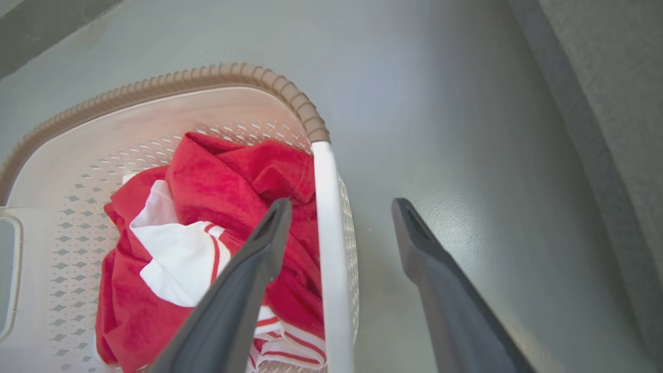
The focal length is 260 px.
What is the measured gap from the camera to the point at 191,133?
0.19m

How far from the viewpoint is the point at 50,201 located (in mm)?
205

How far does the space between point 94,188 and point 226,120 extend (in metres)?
0.16

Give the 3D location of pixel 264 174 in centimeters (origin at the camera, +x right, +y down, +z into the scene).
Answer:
(-5.1, -0.8, 19.2)

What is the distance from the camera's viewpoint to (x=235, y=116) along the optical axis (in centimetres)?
17.3

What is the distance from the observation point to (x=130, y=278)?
0.698ft

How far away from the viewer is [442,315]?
66mm

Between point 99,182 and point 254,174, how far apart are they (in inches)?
6.24

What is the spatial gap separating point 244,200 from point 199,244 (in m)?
0.04

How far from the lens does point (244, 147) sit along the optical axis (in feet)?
0.65

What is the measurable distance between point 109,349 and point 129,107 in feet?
0.66

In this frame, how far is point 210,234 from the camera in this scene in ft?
0.57

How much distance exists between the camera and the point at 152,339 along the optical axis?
204mm

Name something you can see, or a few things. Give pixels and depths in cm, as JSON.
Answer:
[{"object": "garment", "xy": [222, 171], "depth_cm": 18.8}]

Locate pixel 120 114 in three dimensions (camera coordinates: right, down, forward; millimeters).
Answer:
(-151, -51, 177)
